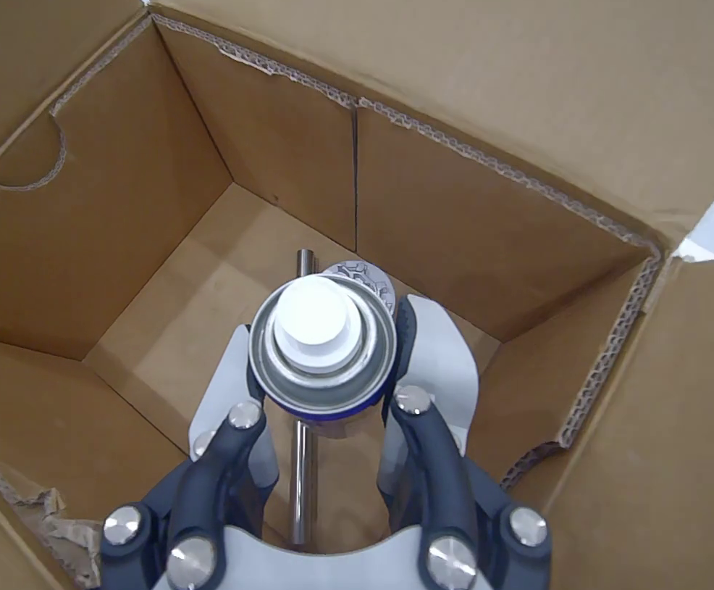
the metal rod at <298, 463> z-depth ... 24 cm
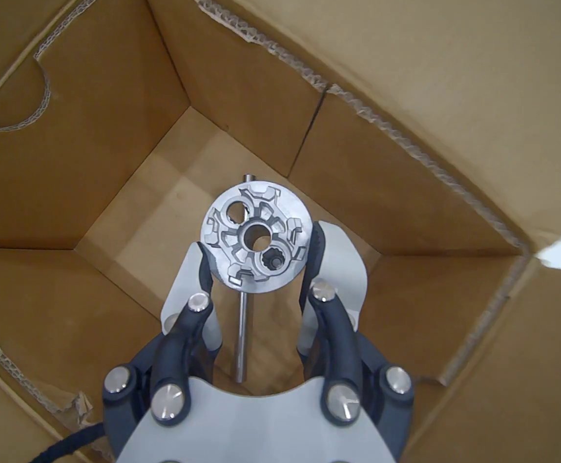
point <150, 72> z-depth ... 19 cm
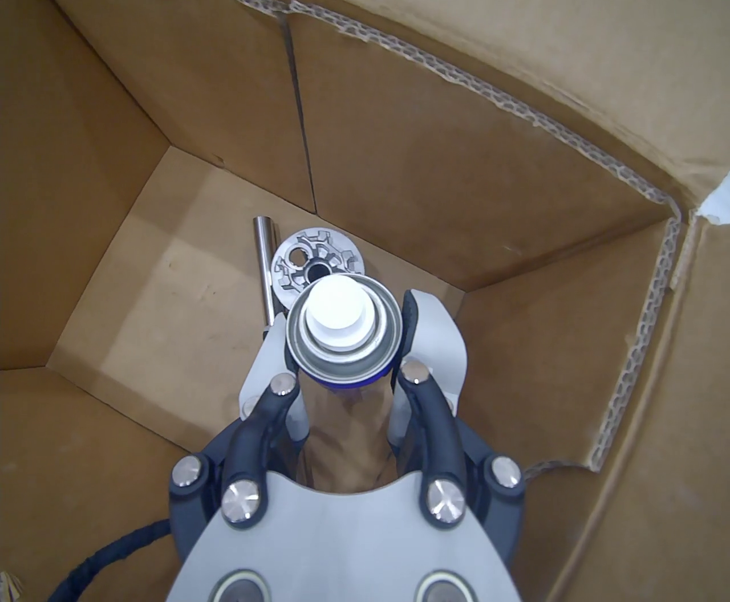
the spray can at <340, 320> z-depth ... 9 cm
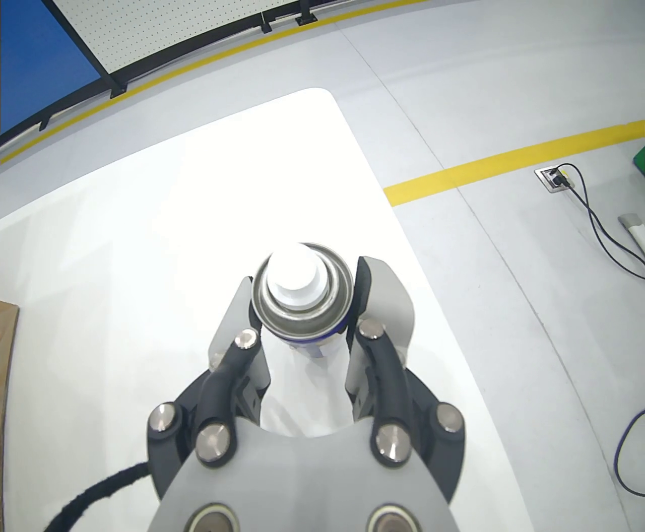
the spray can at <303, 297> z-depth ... 9 cm
